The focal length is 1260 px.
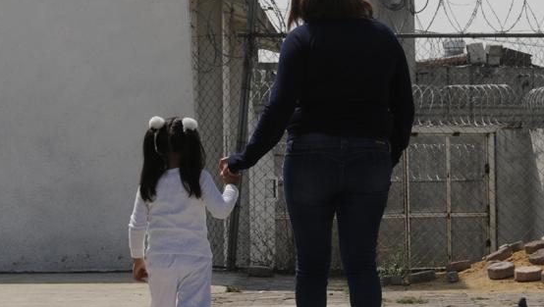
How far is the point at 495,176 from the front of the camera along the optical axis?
14.0 m

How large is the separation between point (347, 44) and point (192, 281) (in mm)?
1180

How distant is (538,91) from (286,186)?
1015cm

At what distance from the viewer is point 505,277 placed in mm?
11778

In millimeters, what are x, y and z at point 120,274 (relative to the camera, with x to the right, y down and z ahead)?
(-1439, 1146, 12002)

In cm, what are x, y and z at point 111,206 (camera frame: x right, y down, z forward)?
(-156, 52, 1230)

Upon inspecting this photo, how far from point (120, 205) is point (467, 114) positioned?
16.7 ft

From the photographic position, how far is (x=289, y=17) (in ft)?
17.4

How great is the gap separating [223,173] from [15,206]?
24.5 ft

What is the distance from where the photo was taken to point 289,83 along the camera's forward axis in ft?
16.3

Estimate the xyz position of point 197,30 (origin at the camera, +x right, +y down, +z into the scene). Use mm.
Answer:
(-836, -1385, 14266)

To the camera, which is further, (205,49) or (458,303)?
(205,49)

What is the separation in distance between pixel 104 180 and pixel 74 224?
52cm

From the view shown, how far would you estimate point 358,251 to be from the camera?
16.3 ft

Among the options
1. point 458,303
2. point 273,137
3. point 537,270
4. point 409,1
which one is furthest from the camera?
point 409,1

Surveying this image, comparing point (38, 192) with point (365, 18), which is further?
point (38, 192)

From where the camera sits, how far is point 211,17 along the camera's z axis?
14803 mm

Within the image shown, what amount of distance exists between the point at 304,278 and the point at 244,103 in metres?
6.74

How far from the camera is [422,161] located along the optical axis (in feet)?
46.7

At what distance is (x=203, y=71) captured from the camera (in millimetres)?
13525

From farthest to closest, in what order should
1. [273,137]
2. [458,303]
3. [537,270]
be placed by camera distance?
[537,270] > [458,303] > [273,137]

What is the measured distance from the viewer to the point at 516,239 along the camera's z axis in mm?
14169

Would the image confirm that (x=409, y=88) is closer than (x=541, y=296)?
Yes
